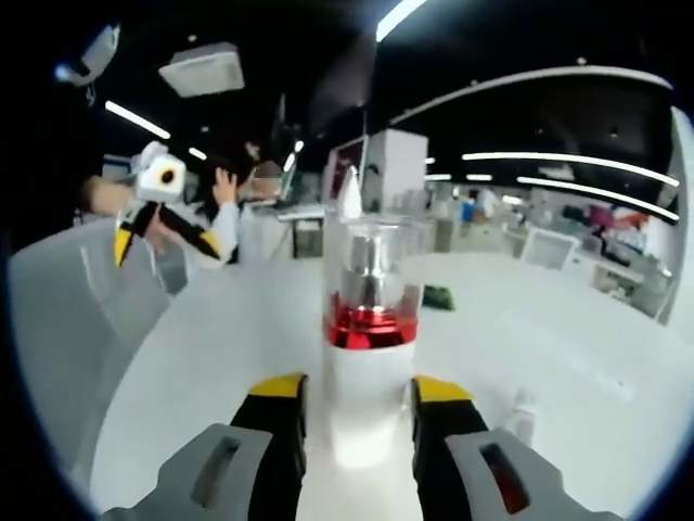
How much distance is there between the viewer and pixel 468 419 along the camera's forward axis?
6.5cm

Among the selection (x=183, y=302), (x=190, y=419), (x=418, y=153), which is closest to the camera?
(x=190, y=419)

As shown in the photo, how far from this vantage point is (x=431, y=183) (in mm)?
4635

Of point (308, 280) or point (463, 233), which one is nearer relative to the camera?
point (308, 280)

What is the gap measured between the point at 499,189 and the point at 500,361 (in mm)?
5078

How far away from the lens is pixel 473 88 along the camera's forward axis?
7.057 feet

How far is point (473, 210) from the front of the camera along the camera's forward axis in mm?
2750

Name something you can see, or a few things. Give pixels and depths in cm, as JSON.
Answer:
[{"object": "white pump bottle", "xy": [367, 375], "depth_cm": 8.4}]

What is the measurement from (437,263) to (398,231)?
636mm

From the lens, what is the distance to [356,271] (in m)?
0.084

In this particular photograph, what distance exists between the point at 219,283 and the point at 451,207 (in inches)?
126.51

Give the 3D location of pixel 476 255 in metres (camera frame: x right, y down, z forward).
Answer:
(0.463, -0.063, 0.834)

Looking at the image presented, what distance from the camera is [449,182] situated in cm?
452.3

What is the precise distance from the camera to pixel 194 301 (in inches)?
13.35

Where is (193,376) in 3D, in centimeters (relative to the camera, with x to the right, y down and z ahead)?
(-17.9, 11.2, 18.0)

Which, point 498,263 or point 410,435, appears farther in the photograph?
point 498,263

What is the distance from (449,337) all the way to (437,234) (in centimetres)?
346.9

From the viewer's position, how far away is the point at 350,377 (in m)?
0.084
